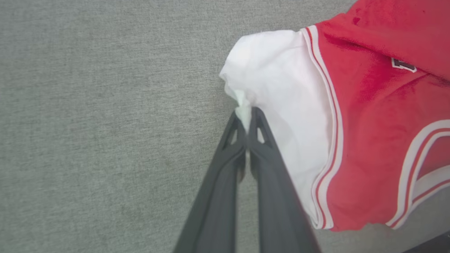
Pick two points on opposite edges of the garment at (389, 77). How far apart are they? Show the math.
Physical span ≈ 20.0 cm
Opposite edges: (353, 6), (444, 186)
Span in the image = √((444 − 353)² + (186 − 6)²) = 202 px
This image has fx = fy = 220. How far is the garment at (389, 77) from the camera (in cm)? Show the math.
Distance = focal length × physical span ÷ span in the image = 220 × 20.0 ÷ 202 = 21.8 cm
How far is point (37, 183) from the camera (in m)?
0.14
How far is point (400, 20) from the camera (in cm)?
23.9
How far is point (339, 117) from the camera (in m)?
0.19
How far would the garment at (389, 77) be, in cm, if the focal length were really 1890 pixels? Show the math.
Distance = focal length × physical span ÷ span in the image = 1890 × 20.0 ÷ 202 = 187.1 cm
